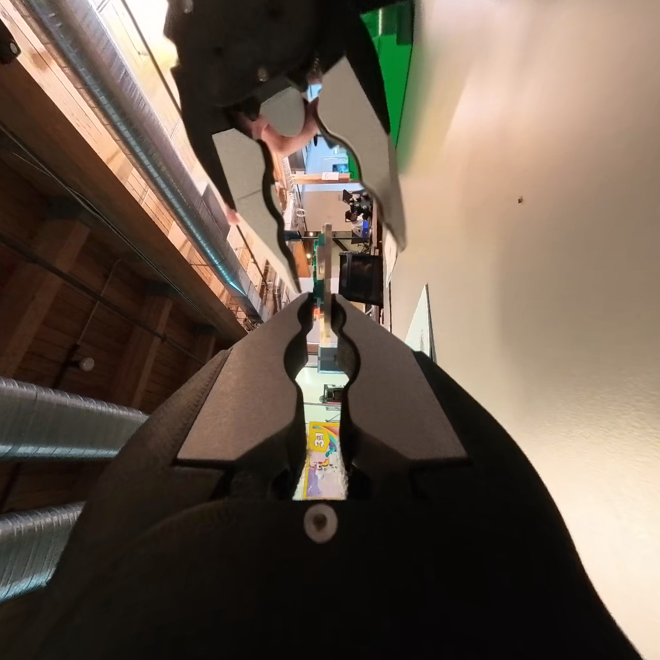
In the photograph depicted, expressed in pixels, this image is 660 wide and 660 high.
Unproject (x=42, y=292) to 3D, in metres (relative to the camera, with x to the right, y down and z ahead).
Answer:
(-2.155, -0.279, 2.119)

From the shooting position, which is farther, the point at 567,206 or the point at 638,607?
the point at 567,206

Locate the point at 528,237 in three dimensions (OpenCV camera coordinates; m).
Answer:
(0.083, -0.039, 0.122)

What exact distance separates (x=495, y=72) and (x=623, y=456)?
0.189 meters

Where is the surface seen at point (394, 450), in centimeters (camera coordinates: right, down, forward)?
(1.5, 2.7, 6.7)

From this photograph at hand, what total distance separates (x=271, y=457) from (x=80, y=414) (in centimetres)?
282.5

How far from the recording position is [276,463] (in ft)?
0.227

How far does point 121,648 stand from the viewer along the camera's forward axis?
3.8 cm

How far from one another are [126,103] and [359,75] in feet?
9.716

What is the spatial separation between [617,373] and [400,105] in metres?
0.614

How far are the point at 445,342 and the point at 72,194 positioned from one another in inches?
127.52

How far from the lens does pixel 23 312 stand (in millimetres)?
2026

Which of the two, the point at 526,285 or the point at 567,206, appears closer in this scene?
the point at 567,206

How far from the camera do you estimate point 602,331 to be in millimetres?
84

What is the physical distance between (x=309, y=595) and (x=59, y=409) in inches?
107.43

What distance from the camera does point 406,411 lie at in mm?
76

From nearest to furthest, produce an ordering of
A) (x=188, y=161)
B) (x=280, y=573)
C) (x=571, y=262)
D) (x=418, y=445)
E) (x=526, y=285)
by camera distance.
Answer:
(x=280, y=573), (x=418, y=445), (x=571, y=262), (x=526, y=285), (x=188, y=161)

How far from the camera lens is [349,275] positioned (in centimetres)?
239.3

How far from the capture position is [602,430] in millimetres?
84

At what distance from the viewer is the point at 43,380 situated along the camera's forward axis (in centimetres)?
242.4

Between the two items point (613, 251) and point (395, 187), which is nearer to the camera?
point (613, 251)

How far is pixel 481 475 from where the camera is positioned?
0.063 meters

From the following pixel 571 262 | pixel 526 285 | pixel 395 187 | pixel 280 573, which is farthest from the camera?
pixel 395 187
